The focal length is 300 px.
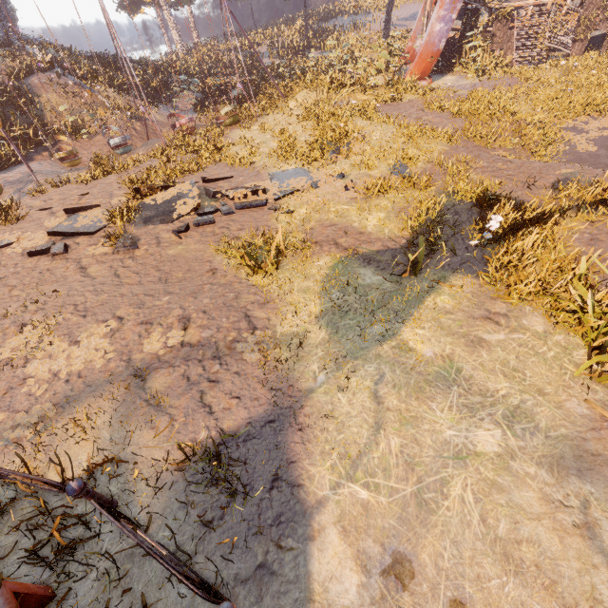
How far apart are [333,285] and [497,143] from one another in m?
10.5

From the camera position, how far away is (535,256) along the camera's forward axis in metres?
6.20

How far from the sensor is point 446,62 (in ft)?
70.6

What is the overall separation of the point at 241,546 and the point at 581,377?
4.93m

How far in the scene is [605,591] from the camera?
9.14 ft

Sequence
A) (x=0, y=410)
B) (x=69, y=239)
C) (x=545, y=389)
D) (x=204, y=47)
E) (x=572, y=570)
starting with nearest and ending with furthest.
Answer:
(x=572, y=570)
(x=545, y=389)
(x=0, y=410)
(x=69, y=239)
(x=204, y=47)

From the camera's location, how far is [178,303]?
6254 mm

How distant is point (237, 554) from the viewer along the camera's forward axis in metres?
3.30

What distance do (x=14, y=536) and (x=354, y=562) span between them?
3868mm

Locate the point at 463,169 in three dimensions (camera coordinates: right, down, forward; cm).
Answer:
(483, -408, 922)

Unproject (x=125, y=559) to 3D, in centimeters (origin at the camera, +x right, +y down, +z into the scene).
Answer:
(-191, 273, 325)

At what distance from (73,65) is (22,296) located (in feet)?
72.0

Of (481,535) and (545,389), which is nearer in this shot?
(481,535)

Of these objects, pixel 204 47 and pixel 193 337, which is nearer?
pixel 193 337

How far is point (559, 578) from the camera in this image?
287 cm

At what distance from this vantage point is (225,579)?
318 cm

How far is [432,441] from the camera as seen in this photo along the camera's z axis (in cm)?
384

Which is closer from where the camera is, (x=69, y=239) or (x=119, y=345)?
(x=119, y=345)

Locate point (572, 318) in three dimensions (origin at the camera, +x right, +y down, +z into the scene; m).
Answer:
(4.20, 0.23, 4.76)

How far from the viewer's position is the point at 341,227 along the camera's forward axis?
7.81 m

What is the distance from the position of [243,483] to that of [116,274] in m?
6.26

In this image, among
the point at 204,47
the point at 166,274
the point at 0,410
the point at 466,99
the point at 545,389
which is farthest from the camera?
the point at 204,47

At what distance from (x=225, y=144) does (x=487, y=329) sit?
13.9 m
